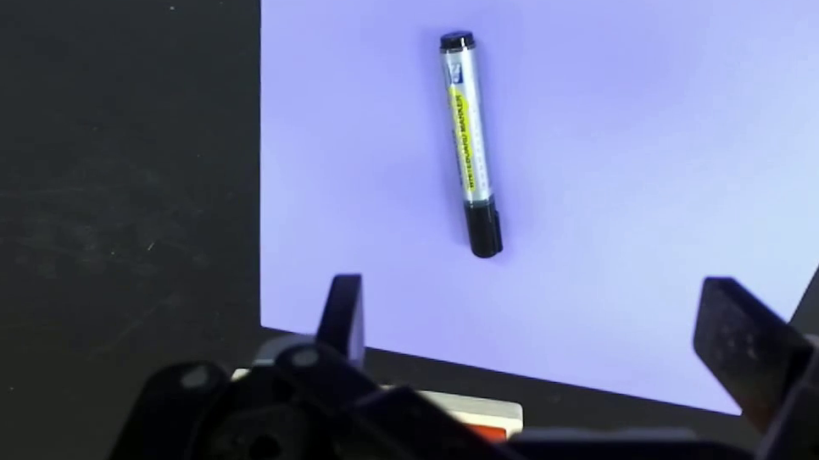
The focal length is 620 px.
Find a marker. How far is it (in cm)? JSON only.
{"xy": [470, 142], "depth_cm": 33.2}
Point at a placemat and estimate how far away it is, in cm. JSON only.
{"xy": [635, 131], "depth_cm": 33.4}
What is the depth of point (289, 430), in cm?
11.3
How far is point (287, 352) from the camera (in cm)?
11.4
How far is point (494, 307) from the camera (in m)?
0.400
